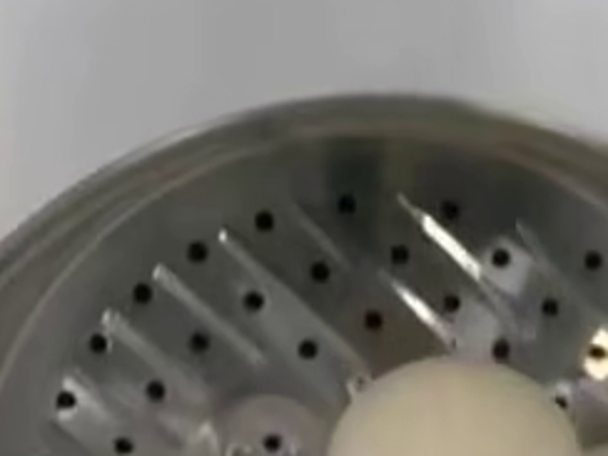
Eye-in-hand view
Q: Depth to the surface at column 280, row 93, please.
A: Roughly 0.426 metres from the viewpoint.
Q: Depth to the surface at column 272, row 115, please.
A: Roughly 0.207 metres from the viewpoint.
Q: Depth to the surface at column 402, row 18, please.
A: Roughly 0.423 metres from the viewpoint.
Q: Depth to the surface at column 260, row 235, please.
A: Roughly 0.282 metres from the viewpoint.
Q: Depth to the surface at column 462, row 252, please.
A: Roughly 0.280 metres from the viewpoint.
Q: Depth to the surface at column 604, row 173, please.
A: Roughly 0.226 metres from the viewpoint.
